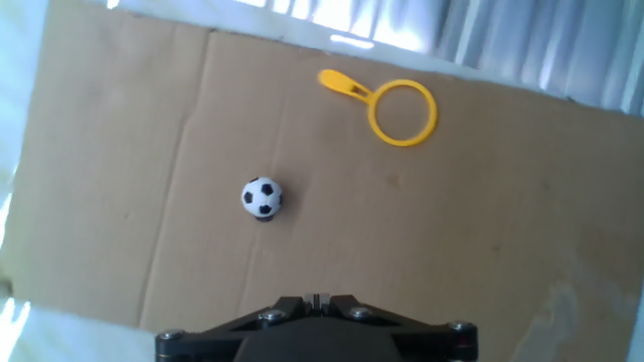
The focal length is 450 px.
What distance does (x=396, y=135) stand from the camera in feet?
1.367

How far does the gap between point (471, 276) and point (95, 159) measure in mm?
359

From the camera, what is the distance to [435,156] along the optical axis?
1.366 ft

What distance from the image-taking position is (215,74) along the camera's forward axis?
0.418 m

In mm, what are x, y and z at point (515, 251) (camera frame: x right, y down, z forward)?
(173, 68, 414)

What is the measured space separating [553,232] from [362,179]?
0.179m

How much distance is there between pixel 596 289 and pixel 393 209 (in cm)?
19.5

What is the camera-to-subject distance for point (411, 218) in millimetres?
416

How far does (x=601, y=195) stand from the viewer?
414mm

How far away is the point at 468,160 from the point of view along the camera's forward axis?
41.6 cm

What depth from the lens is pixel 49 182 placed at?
0.418m

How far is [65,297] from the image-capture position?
419 millimetres

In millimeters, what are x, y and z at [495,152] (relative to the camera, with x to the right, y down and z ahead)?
(156, -23, 416)

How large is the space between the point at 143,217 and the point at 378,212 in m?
0.216

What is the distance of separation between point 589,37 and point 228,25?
1.099 ft

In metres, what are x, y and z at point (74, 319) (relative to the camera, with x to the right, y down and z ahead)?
(-0.231, 0.131, 0.421)

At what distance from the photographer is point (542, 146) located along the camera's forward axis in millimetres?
416

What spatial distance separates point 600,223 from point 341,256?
0.774 ft
